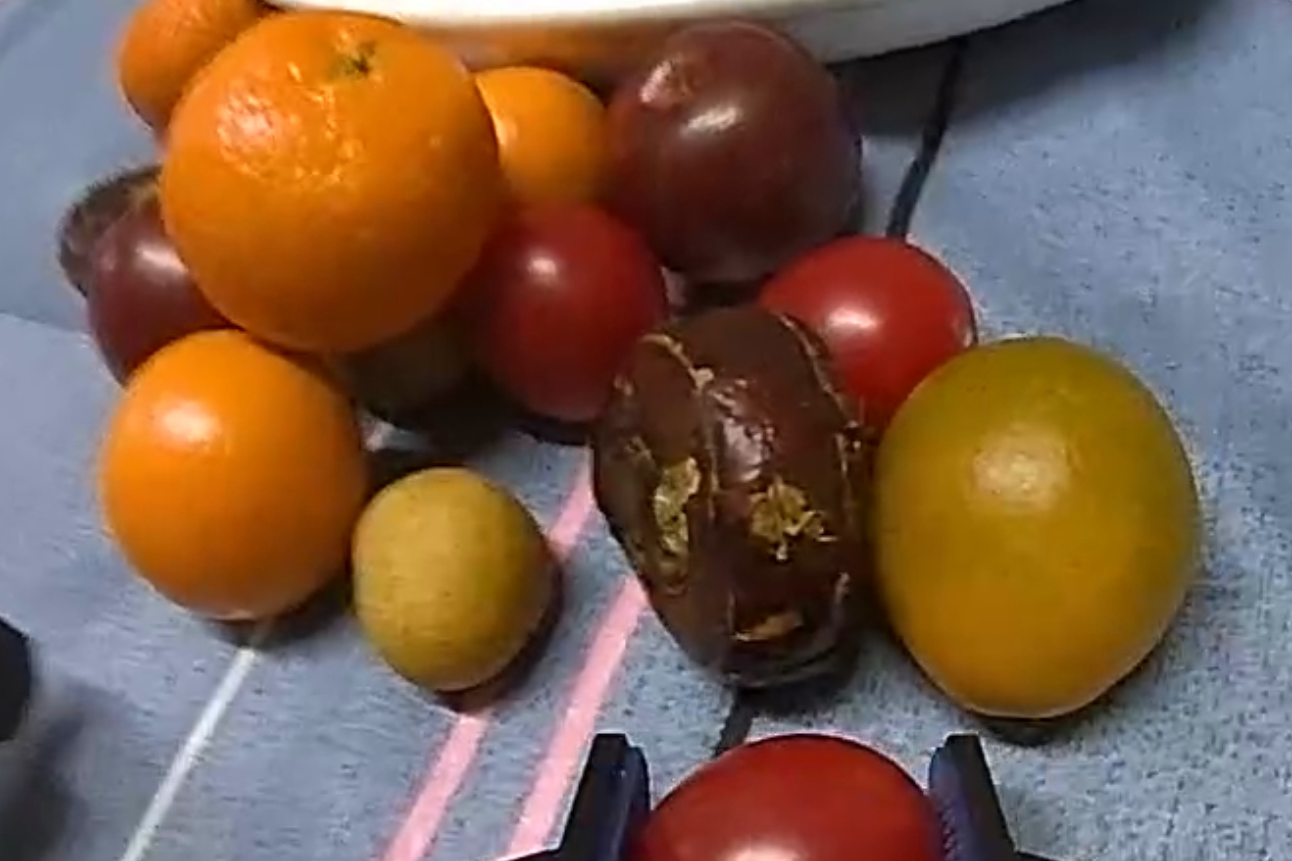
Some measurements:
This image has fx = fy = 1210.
Prompt: Distance of the small yellow fruit at <449, 569> from the lens, in inches? No need to be exact.
Response: 5 in

Prompt: Does the small yellow fruit at <449, 569> measure less than 2 in from side to side? Reply YES or NO.
Response: YES

